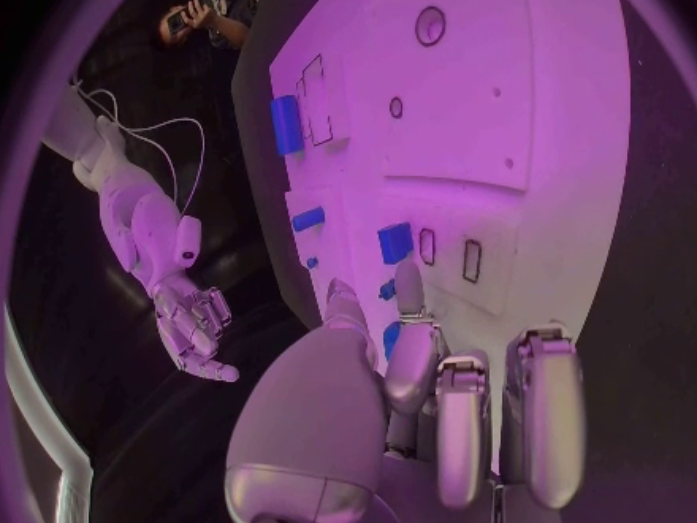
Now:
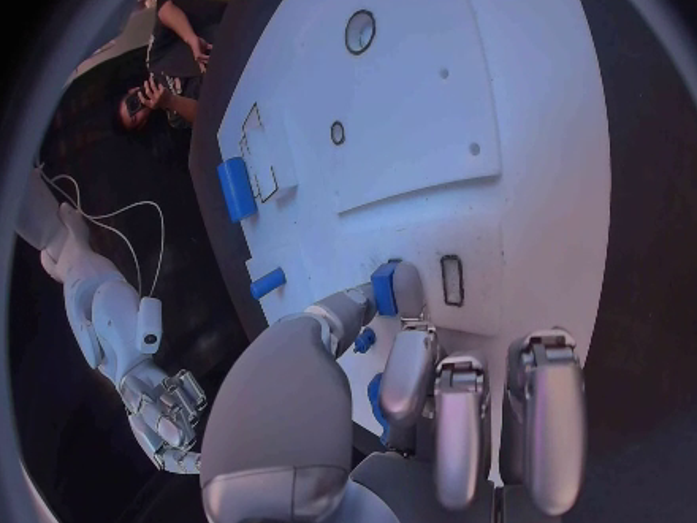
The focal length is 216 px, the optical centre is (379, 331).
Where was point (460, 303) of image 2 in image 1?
[474, 281]
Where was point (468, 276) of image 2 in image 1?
[484, 261]
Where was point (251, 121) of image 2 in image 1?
[312, 68]
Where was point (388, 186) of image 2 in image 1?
[433, 168]
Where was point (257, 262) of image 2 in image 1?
[297, 196]
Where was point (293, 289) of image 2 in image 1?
[331, 229]
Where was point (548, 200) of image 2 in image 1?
[561, 223]
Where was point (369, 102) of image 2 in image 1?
[429, 91]
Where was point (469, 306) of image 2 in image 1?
[482, 285]
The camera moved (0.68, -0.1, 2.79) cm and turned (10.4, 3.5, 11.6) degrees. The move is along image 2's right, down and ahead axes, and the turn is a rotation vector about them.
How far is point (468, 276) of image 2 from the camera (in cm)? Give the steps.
Same point in image 1: (484, 261)
Lens distortion: too large to triangulate
Depth by eye ≈ 10.6 cm
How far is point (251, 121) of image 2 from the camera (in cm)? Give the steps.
Same point in image 1: (312, 68)
Lens distortion: too large to triangulate
Depth by eye ≈ 13.5 cm
